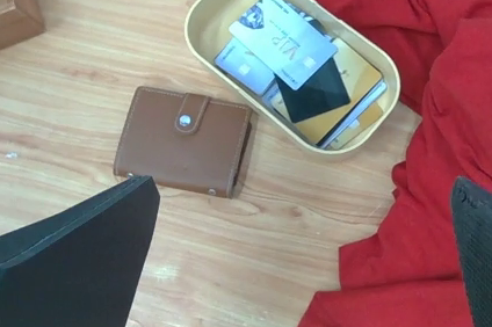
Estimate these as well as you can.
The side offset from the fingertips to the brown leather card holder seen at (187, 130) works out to 0.105 metres to the left.
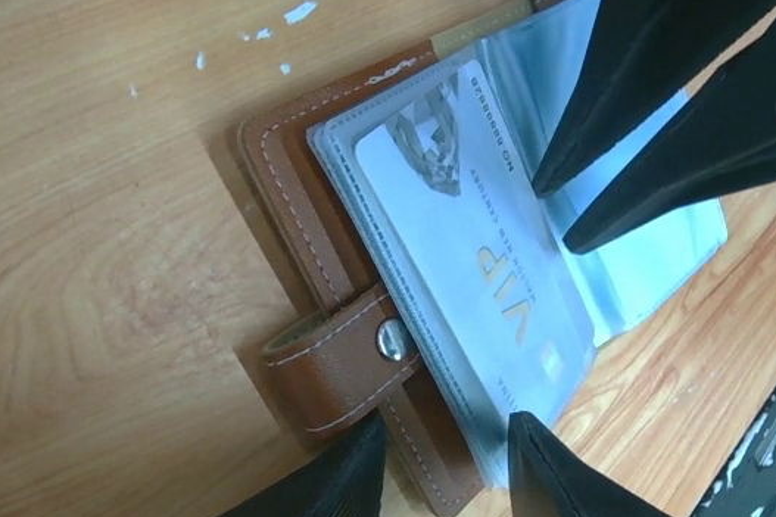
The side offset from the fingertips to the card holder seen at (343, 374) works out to 0.020 metres to the left.
